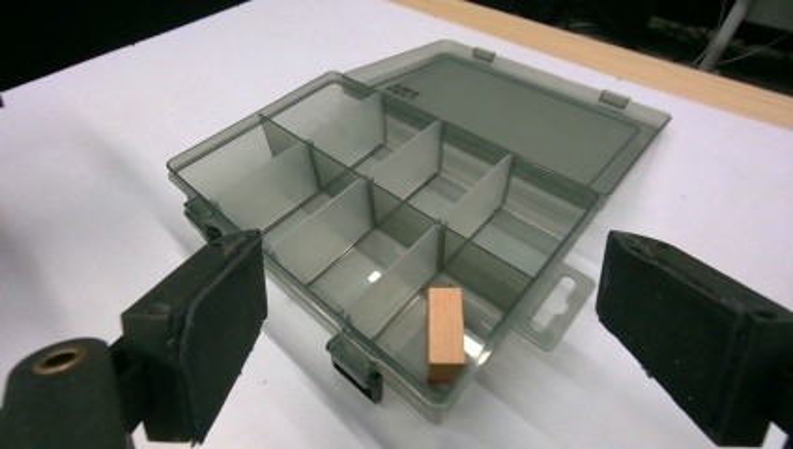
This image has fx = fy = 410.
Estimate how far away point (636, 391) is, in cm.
17.6
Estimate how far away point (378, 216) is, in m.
0.23
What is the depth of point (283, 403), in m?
0.18
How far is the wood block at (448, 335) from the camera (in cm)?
16.6
